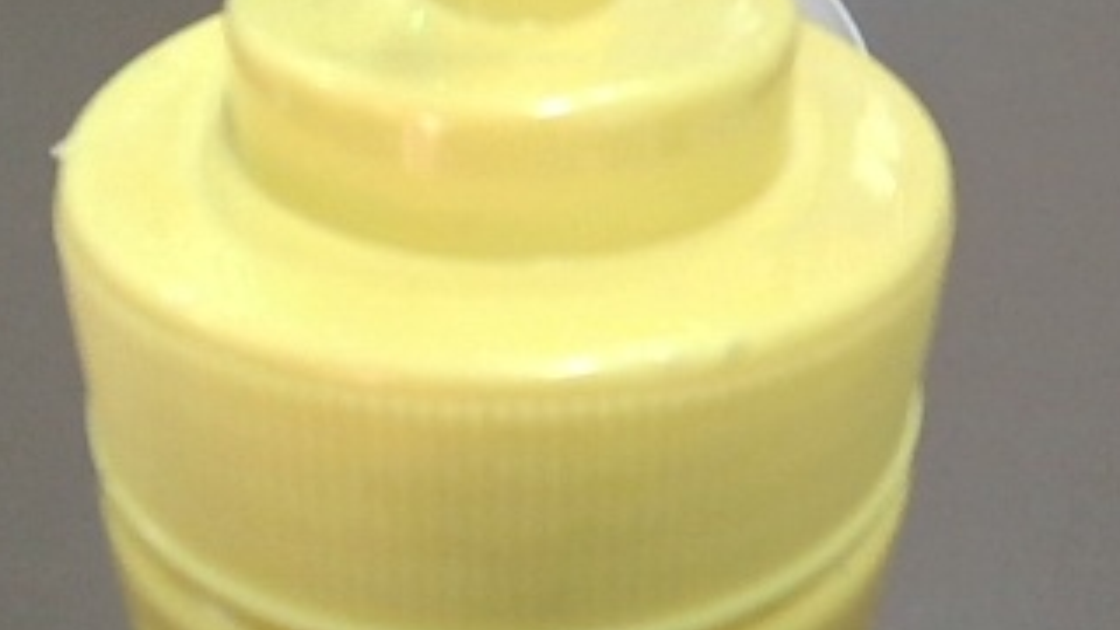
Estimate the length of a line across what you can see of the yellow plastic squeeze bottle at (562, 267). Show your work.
True size ≈ 5.0 cm
Endpoints: (83, 346), (950, 204)
Size in the image = √((950 - 83)² + (346 - 204)²) = 879 px
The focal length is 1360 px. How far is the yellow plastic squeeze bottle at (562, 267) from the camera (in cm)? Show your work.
Depth = focal length · true size / size in the image = 1360 · 5.0 / 879 = 7.7 cm
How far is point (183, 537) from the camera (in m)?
0.075
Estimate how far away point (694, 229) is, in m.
0.073
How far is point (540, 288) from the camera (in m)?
0.069
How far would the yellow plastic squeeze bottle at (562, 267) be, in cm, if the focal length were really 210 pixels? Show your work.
Depth = focal length · true size / size in the image = 210 · 5.0 / 879 = 1.2 cm
